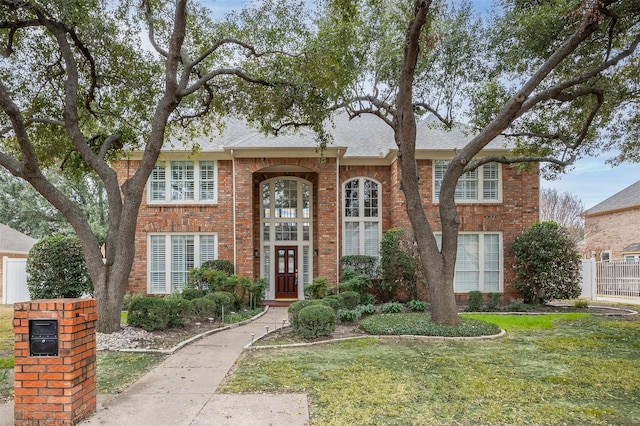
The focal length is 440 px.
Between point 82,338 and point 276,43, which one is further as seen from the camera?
point 276,43

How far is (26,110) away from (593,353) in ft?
43.8

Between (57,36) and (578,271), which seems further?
(578,271)

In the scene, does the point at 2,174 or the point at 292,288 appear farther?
the point at 2,174

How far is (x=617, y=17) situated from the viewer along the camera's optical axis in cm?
865

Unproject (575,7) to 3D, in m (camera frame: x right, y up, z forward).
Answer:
(5.18, 4.17, 8.95)

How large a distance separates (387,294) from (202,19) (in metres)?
9.93

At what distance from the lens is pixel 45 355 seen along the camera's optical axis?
430 centimetres

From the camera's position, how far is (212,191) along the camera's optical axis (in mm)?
15930

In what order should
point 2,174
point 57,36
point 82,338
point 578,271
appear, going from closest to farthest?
1. point 82,338
2. point 57,36
3. point 578,271
4. point 2,174

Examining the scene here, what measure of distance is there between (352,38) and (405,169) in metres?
3.50

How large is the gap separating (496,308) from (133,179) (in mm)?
11463

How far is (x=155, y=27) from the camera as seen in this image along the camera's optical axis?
34.9 ft

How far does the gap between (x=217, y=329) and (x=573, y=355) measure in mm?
7374

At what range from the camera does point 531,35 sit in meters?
10.2

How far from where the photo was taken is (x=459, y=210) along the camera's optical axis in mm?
15539

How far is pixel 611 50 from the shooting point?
11000 mm

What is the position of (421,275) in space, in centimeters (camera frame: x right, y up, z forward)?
(327, -201, 1420)

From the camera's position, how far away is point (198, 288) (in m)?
14.5

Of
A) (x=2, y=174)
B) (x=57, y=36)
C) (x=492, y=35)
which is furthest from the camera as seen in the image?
(x=2, y=174)

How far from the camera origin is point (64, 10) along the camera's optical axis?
26.4 ft

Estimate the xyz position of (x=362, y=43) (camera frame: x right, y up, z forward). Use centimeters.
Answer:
(111, 444, 1155)

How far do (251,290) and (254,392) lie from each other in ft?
28.6
